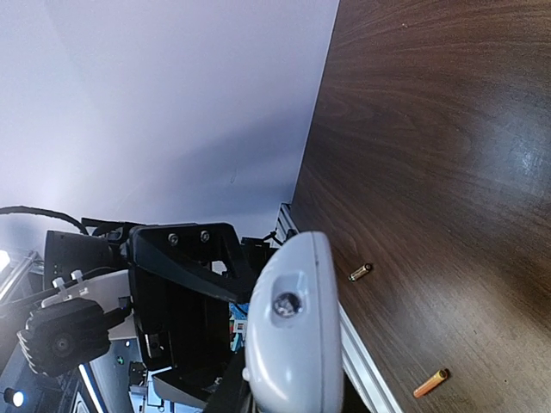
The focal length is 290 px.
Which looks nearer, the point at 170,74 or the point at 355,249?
the point at 355,249

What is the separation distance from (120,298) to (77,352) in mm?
48

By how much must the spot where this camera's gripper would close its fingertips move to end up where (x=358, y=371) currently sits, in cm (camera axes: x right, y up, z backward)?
(10.4, -16.9, -24.6)

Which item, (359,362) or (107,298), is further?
(359,362)

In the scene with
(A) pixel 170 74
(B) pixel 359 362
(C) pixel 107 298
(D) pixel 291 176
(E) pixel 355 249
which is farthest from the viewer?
(D) pixel 291 176

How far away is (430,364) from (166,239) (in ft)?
0.856

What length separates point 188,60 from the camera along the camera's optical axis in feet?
1.898

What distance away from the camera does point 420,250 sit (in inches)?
10.92

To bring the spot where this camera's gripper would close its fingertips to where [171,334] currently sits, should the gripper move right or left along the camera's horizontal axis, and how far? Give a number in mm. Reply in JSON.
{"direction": "left", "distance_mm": 73}

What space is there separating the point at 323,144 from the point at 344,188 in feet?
0.458

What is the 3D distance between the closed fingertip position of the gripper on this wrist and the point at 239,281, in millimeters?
49

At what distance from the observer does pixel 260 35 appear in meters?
0.587

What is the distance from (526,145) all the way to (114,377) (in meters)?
5.610

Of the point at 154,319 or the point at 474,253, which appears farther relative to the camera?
the point at 474,253

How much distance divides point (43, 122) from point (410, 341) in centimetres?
85.3

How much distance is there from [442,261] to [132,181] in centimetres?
67.2

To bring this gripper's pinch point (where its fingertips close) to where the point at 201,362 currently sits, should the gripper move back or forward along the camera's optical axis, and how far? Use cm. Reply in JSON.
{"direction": "forward", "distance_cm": 8.5}

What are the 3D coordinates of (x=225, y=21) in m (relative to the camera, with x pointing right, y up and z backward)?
(-0.120, 0.410, -0.560)

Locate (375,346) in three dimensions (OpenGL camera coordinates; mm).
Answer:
(118, -175, -318)

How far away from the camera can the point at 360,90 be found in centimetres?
43.1

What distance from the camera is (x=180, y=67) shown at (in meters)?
0.580

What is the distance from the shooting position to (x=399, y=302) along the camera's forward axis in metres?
0.295

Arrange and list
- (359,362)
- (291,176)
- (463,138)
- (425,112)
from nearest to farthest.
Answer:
(463,138) → (425,112) → (359,362) → (291,176)

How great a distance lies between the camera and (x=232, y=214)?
751 millimetres

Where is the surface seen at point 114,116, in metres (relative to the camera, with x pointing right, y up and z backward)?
(-0.387, 0.206, -0.588)

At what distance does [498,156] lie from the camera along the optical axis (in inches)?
7.62

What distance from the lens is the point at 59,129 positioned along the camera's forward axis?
0.562 metres
